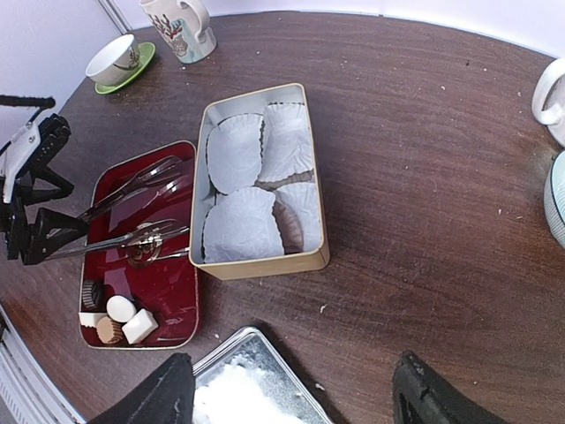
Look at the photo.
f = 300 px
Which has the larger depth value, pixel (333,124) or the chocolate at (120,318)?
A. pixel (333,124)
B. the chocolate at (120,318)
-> A
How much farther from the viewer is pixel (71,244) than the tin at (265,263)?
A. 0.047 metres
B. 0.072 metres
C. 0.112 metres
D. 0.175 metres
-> C
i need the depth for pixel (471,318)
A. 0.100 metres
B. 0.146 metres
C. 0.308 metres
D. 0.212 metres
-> D
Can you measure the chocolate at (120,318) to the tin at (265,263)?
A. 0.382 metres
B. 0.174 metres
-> B
